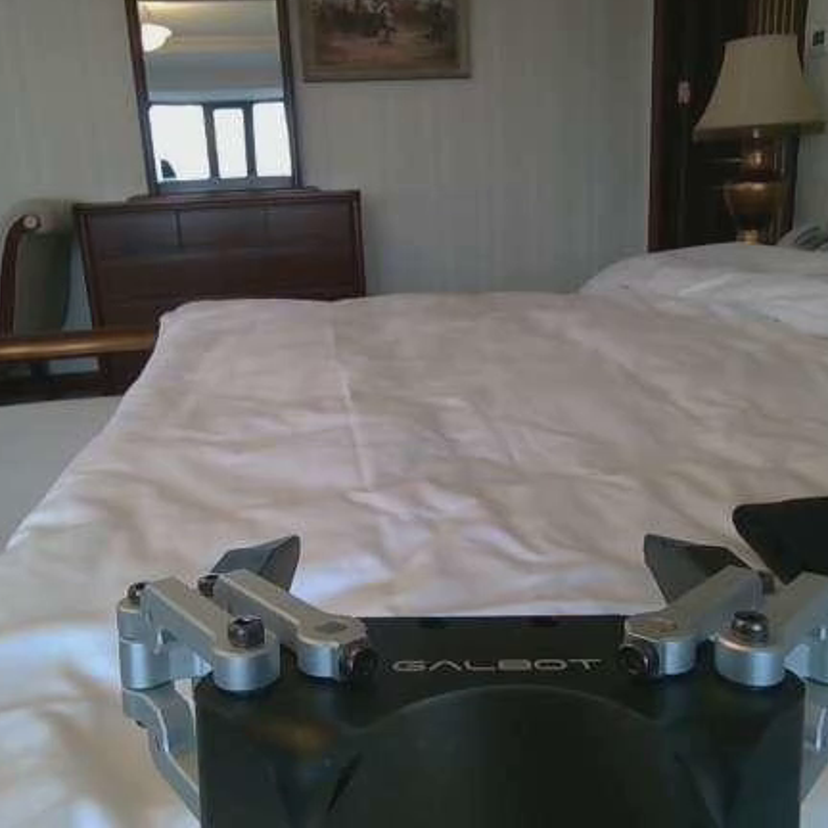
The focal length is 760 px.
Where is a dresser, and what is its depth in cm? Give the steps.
Position in the image: (158, 253)
Edges: (84, 268), (360, 239)
Size in the image = sqrt((360 - 84)**2 + (268 - 239)**2) = 278 px
Real size ~ 113.1 cm
Distance from the camera = focal length * real size / size in the image = 760 * 113.1 / 278 = 309.2 cm
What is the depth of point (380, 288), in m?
3.807
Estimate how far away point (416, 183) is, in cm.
372.4
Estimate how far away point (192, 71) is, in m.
3.381
